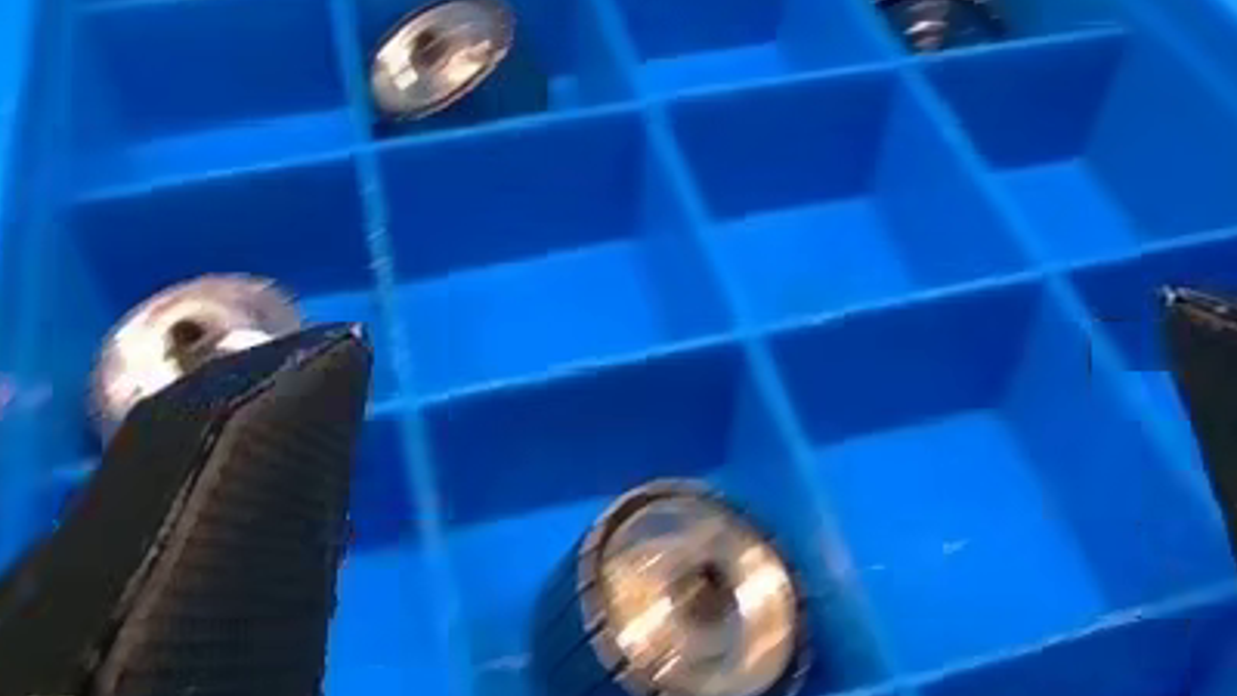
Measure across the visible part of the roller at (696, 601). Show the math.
Actual size ~ 3.7 cm
Endpoints: (537, 620), (802, 590)
Size in pixels = sqrt((802 - 537)**2 + (620 - 590)**2) = 267 px
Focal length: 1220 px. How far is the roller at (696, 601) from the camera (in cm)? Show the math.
Depth = focal length * actual size / size in pixels = 1220 * 3.7 / 267 = 16.9 cm
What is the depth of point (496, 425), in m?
0.18
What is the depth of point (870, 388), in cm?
20.7
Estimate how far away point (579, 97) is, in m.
0.27
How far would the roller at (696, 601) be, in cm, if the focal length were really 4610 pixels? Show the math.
Depth = focal length * actual size / size in pixels = 4610 * 3.7 / 267 = 63.9 cm
